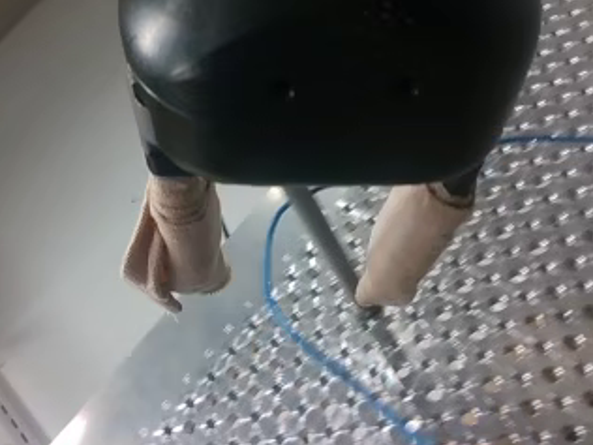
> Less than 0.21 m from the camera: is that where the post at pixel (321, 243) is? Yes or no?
No.
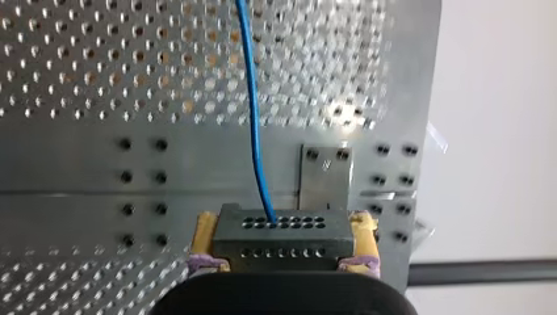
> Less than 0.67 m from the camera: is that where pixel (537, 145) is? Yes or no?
Yes.
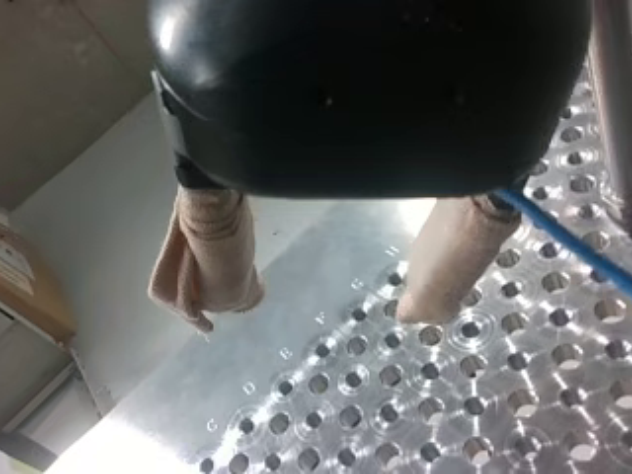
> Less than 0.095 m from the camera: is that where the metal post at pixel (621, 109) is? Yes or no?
No.
